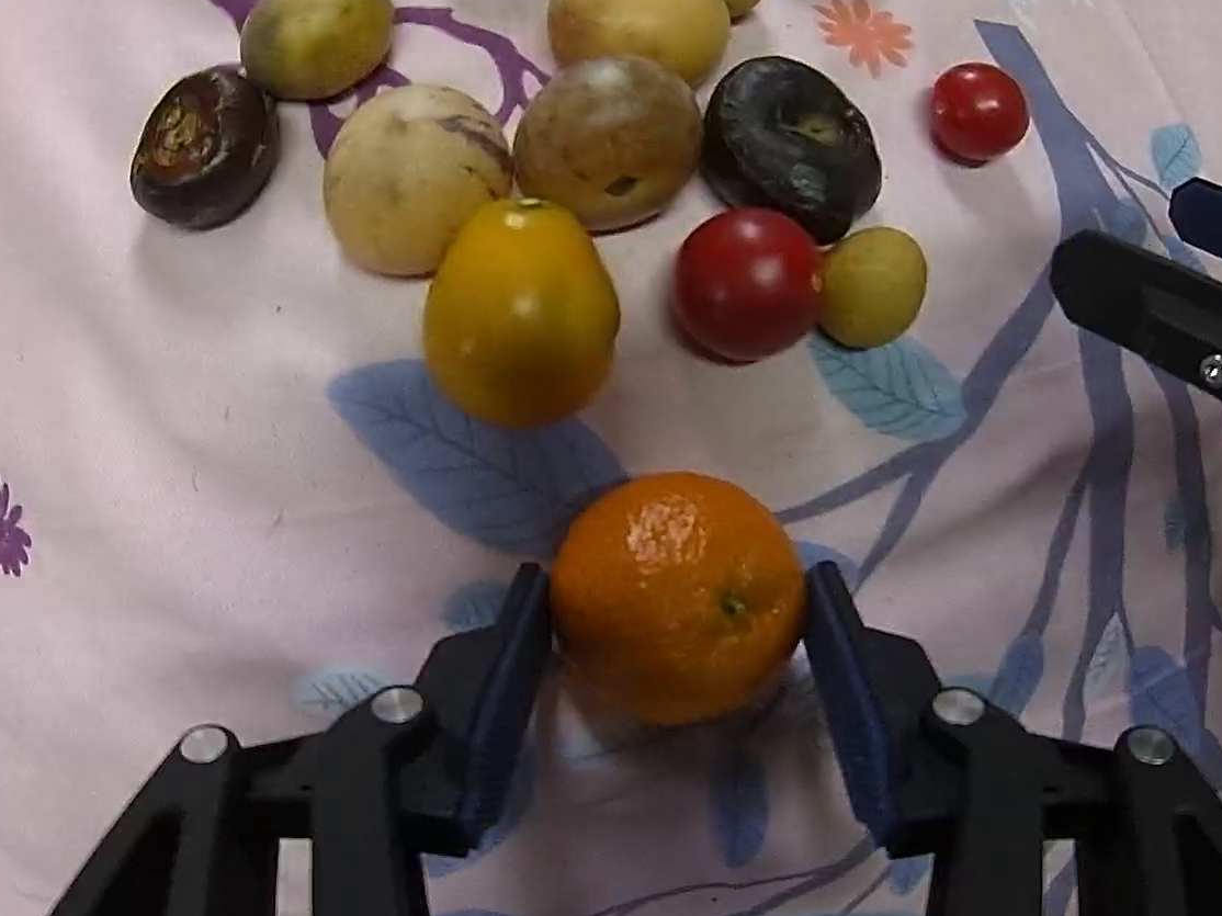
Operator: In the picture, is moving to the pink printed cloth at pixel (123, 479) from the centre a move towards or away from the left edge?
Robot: Towards
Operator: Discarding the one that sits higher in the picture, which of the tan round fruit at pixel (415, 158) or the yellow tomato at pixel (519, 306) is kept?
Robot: The yellow tomato
